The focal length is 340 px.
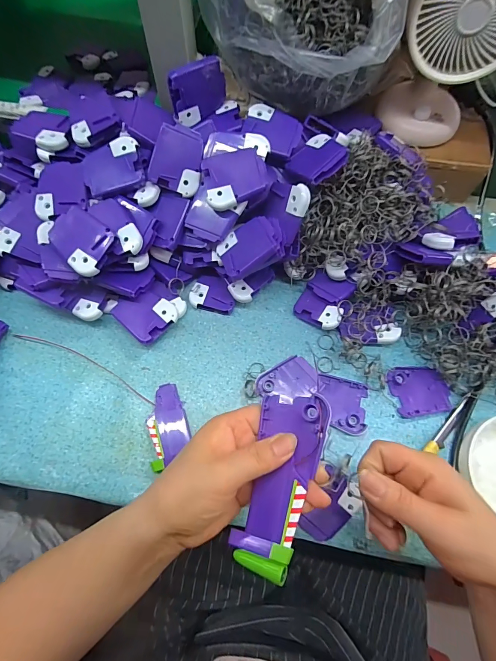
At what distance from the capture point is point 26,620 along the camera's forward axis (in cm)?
23.8

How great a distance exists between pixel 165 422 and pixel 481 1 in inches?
18.65

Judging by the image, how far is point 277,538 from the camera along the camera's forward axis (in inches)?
9.12

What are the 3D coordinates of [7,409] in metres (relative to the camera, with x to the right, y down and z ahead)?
(-0.243, 0.080, 0.346)

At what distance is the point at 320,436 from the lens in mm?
243

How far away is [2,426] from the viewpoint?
1.112ft

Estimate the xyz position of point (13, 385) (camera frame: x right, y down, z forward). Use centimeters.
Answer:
(-24.3, 5.7, 35.5)

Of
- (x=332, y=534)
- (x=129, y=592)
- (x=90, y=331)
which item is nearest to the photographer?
(x=129, y=592)

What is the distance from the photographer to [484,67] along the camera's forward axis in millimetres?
335

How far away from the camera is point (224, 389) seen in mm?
360

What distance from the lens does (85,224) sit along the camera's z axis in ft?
1.106

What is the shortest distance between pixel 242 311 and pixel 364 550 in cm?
26.1

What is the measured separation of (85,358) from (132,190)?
0.184 metres

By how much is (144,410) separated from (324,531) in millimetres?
204

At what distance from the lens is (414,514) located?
0.228m

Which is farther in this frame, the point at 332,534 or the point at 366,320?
the point at 366,320

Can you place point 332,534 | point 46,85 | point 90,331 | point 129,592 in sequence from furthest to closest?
point 46,85, point 90,331, point 332,534, point 129,592

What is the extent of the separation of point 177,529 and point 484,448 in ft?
0.978

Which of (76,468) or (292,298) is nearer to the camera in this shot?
(76,468)

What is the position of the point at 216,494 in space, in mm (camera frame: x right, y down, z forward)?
(-20, 105, 219)

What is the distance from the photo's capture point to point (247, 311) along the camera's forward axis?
1.292ft

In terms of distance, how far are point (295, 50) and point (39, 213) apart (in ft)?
0.943

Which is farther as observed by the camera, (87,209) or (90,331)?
(90,331)
